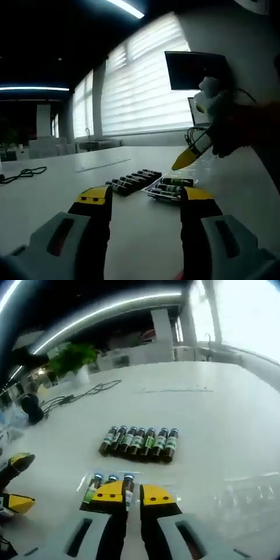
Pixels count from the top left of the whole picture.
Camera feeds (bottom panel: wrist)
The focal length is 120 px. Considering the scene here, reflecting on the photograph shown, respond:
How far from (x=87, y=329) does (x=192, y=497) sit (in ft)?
17.682

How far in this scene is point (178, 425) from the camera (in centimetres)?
25.4

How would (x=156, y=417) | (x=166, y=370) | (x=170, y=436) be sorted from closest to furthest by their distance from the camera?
1. (x=170, y=436)
2. (x=156, y=417)
3. (x=166, y=370)

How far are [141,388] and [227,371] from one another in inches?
21.09

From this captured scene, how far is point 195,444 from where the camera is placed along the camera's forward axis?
0.671ft

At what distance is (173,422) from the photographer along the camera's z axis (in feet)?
0.872

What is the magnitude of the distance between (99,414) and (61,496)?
0.840 feet

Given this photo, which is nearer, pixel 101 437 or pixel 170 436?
pixel 170 436

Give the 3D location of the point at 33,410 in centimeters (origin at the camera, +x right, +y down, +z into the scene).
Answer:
(-46.4, -4.4, 38.9)

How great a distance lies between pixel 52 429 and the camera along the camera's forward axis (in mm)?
333

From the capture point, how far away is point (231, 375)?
484mm

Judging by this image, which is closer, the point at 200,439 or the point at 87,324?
the point at 200,439

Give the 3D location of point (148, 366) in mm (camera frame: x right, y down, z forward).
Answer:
(61, -374, 808)

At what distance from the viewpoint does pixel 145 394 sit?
1.345ft

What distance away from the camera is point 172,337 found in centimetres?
377.7

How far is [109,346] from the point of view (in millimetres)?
4141

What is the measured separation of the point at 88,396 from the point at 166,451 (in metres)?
0.449
